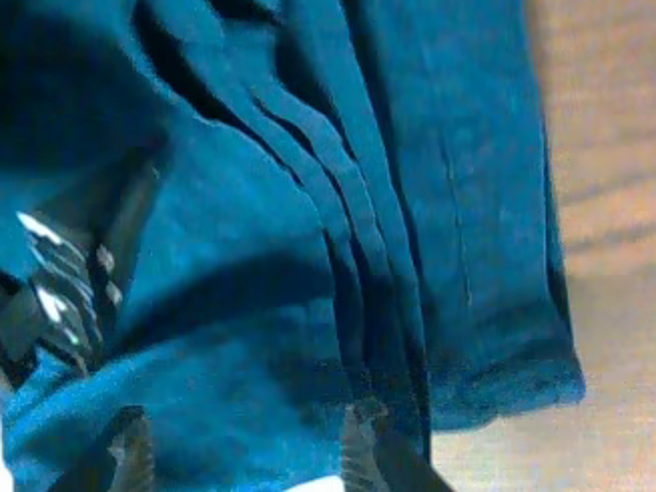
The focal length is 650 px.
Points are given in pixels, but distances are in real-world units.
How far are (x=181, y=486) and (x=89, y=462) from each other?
0.200 meters

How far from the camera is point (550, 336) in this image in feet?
0.982

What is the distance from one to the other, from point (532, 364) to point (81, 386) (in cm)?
20.1

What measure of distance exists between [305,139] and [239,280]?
6.9cm

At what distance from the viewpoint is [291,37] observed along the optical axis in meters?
0.267

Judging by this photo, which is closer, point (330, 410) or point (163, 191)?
point (330, 410)

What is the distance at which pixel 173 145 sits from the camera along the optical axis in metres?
0.275

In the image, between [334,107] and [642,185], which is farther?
[642,185]

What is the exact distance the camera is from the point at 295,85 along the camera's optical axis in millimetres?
273

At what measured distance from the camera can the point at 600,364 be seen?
339 mm

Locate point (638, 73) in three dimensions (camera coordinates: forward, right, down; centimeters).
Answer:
(30.4, 13.6, -7.7)

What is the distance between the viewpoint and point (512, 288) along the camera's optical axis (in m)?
0.299

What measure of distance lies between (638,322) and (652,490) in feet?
0.299

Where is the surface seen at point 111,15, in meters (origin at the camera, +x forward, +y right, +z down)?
(0.253, -0.088, -0.094)

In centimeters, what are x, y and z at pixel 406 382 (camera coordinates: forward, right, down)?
(28.0, 3.1, 5.6)

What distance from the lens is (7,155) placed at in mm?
276

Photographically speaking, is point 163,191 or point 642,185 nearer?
point 163,191

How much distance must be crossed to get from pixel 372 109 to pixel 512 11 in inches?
2.53

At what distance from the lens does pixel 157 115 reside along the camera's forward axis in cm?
27.1

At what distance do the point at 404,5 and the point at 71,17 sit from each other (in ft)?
0.442

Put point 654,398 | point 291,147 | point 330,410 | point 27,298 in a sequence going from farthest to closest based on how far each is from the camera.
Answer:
point 654,398 → point 291,147 → point 330,410 → point 27,298

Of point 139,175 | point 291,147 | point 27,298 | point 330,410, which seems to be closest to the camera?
point 27,298

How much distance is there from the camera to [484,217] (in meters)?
0.290
